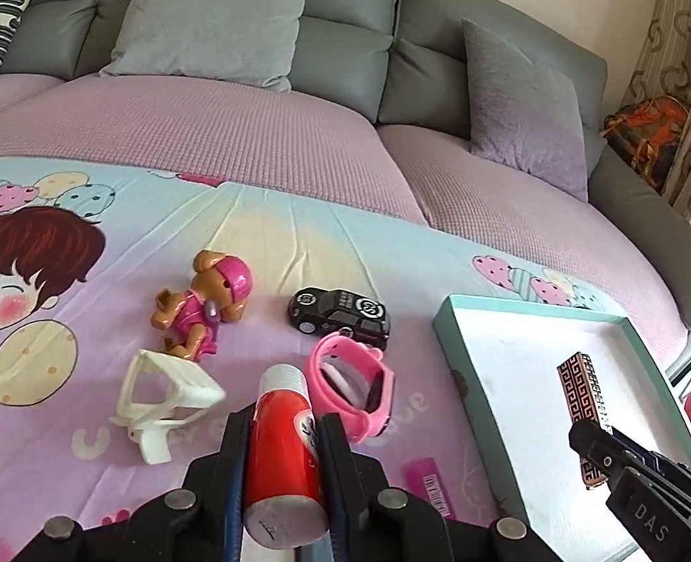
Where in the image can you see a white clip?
(163, 396)

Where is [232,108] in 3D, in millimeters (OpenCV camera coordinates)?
(-172, -285, 583)

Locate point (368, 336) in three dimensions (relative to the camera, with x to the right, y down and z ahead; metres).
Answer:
(0.016, 0.037, 0.264)

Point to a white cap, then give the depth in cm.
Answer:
(284, 379), 12.8 cm

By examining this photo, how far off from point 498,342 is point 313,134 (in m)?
0.43

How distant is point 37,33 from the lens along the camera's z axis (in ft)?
2.09

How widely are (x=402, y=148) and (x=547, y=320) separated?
1.822 ft

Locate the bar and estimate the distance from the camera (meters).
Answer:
[581, 396], 0.199 meters

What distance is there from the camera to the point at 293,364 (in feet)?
0.80

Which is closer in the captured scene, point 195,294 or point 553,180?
point 195,294

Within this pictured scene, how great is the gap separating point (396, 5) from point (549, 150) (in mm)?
557

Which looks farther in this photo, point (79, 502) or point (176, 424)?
point (176, 424)

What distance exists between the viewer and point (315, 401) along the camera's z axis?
18.1cm

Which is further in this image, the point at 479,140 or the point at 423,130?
the point at 423,130

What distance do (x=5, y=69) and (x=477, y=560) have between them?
3.994 ft

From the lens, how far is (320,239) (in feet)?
1.16

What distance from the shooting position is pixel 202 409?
0.607 feet

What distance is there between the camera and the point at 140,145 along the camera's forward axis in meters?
0.42

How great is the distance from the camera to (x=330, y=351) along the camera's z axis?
8.87 inches

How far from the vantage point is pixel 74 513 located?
127 mm
